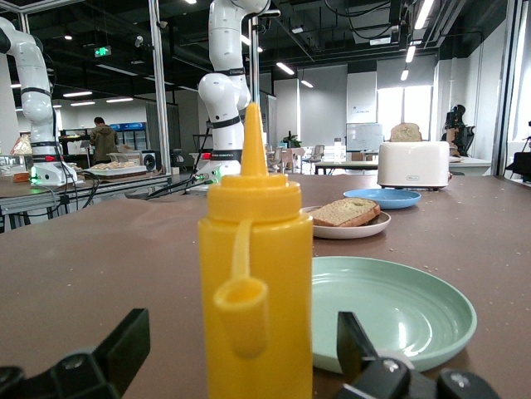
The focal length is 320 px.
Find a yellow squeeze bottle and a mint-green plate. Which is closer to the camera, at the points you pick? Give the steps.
Yellow squeeze bottle: pixel (255, 230), depth ≈ 11.0 cm
Mint-green plate: pixel (411, 315), depth ≈ 29.7 cm
Compare the depths: 11.0 < 29.7
Answer: yellow squeeze bottle
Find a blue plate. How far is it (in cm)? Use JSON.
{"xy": [386, 201], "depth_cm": 77.1}
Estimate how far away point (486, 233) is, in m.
0.569
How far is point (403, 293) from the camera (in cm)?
33.3
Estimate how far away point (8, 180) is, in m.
1.781
